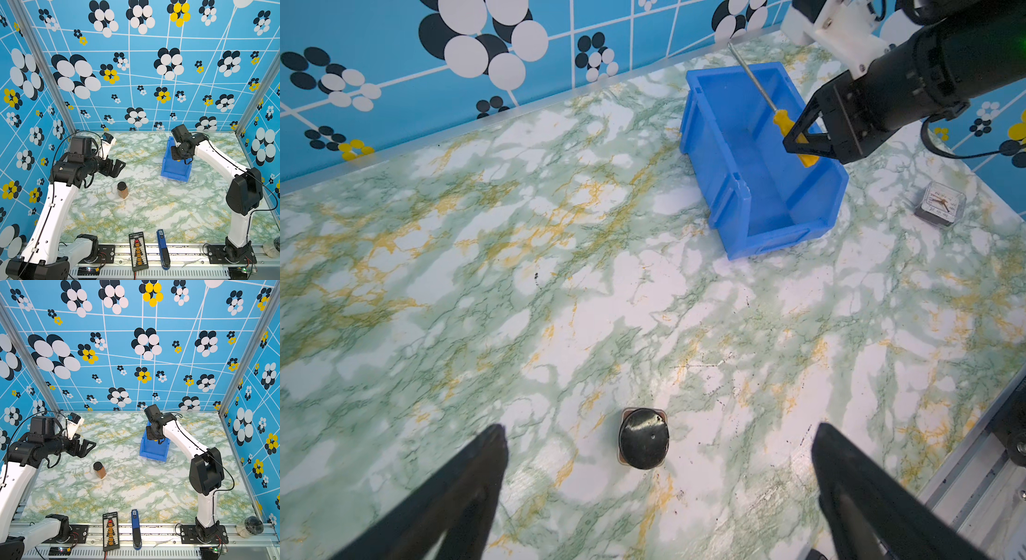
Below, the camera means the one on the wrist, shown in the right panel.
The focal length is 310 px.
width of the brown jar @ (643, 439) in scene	4 centimetres
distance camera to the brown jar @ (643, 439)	26 centimetres
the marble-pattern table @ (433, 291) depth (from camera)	39 centimetres
